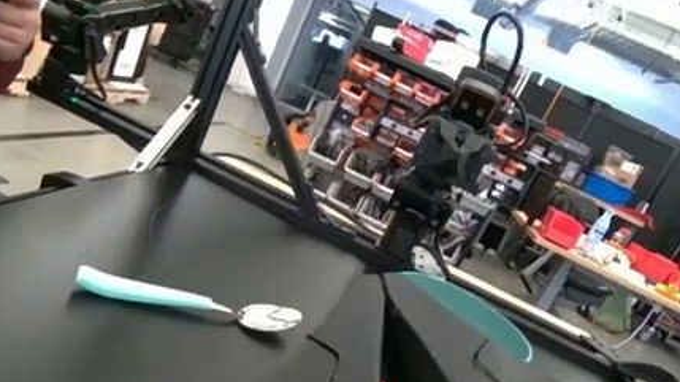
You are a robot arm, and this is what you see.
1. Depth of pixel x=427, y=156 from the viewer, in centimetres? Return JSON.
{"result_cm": 58.2}
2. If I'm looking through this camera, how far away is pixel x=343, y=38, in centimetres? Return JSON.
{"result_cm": 481.3}
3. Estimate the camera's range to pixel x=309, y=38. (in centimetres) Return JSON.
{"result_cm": 484.8}
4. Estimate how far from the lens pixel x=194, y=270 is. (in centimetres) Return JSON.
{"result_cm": 50.6}
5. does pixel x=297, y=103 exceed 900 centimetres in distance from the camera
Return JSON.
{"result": false}
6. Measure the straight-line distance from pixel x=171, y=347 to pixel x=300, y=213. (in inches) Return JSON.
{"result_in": 16.3}
